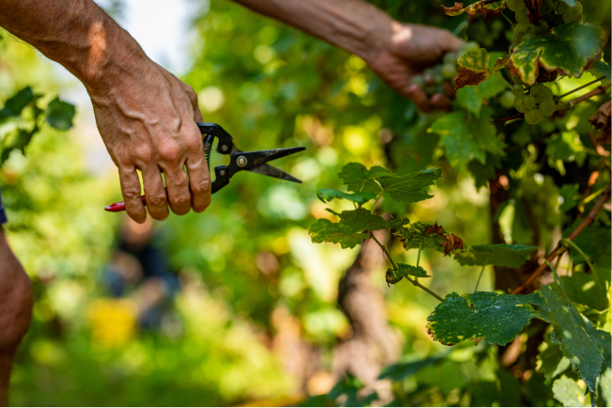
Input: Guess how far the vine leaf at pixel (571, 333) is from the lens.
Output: 515 mm
